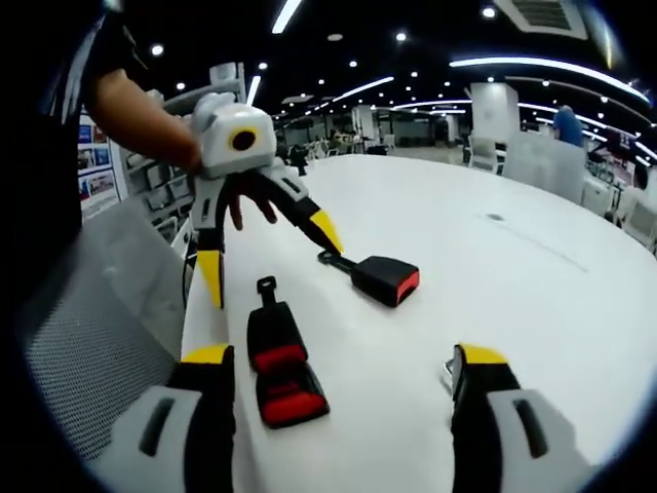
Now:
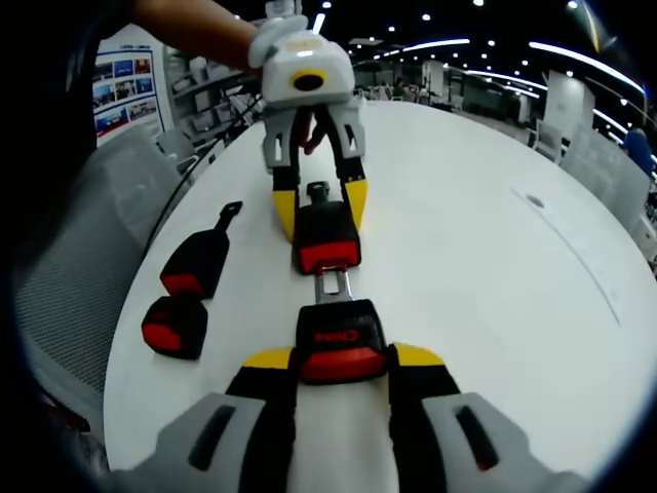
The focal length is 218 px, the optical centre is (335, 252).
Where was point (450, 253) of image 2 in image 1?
[457, 274]
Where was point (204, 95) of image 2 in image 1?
[155, 170]
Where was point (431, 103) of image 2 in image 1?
[366, 148]
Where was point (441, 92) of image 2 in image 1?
[373, 135]
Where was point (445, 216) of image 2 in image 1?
[440, 251]
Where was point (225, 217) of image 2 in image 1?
[266, 292]
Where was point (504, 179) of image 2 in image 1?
[465, 207]
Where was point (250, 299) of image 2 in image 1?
[345, 350]
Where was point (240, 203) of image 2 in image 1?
[273, 278]
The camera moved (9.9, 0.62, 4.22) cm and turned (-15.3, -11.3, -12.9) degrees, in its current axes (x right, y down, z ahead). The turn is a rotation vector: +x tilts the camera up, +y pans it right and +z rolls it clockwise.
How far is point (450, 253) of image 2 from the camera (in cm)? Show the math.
In image 1: (457, 274)
Lens distortion: too large to triangulate
Estimated depth ≈ 18.0 cm
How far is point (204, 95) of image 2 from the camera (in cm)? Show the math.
In image 1: (155, 170)
Lens distortion: too large to triangulate
Estimated depth ≈ 186.5 cm
